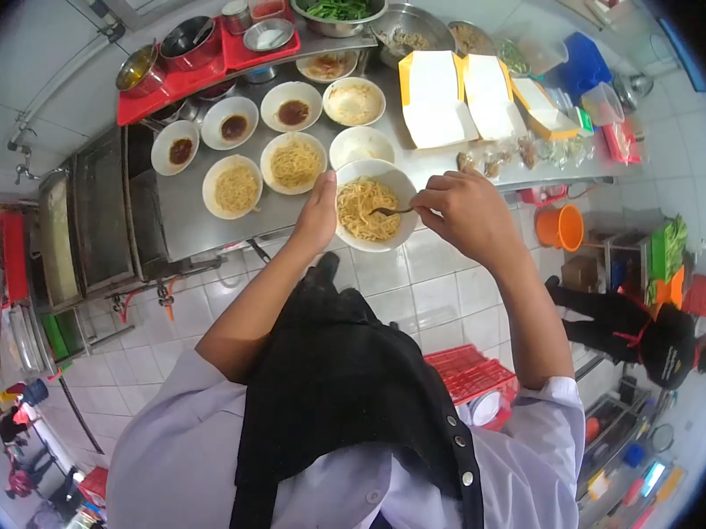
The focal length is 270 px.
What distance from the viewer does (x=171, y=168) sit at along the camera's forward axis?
1.864 feet

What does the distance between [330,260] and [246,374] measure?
1246 mm

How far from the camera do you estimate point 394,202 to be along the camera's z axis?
0.452 m

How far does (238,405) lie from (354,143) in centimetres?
61.7

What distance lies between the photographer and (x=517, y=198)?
5.162ft

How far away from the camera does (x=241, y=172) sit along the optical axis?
1.949ft

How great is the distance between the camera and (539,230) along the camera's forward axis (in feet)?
5.321

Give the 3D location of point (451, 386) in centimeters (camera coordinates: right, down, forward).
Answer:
(50.7, 60.6, 120.8)

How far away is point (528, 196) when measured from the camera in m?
1.566

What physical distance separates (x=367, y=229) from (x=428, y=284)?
49.18 inches

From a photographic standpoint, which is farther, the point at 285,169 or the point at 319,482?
the point at 285,169

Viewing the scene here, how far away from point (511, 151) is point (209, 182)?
85.3 centimetres

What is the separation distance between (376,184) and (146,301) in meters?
1.790

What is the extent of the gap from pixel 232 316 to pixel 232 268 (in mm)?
1265

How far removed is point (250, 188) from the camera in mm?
610

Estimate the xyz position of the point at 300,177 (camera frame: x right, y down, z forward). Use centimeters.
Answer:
(-12.4, -20.9, 62.2)

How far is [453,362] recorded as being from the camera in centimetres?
138.9

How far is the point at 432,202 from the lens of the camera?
1.058ft

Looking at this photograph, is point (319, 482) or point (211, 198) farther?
point (211, 198)

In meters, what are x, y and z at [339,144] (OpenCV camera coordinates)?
(-0.031, -0.298, 0.628)
